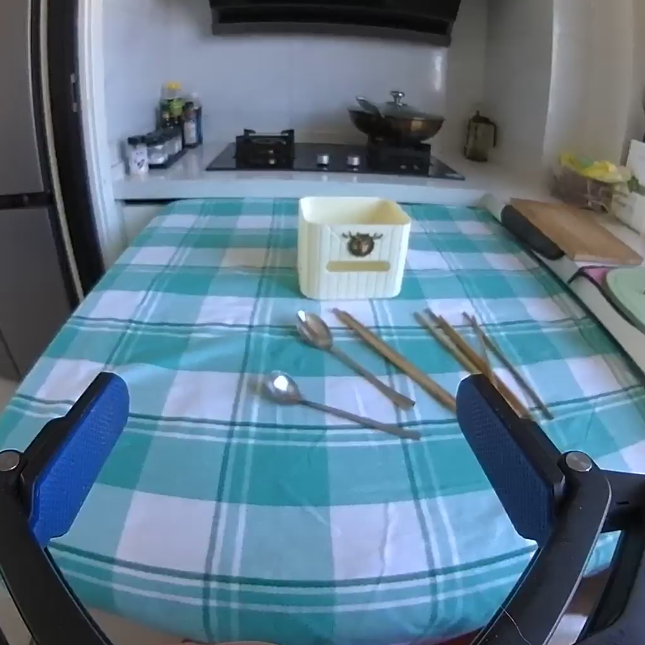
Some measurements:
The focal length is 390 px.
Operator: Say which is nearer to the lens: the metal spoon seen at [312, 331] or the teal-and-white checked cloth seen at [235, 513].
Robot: The closer one is the teal-and-white checked cloth.
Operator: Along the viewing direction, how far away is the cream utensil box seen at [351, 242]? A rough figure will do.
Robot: Maybe 56 centimetres.
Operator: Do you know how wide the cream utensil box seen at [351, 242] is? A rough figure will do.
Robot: It's about 16 centimetres across.
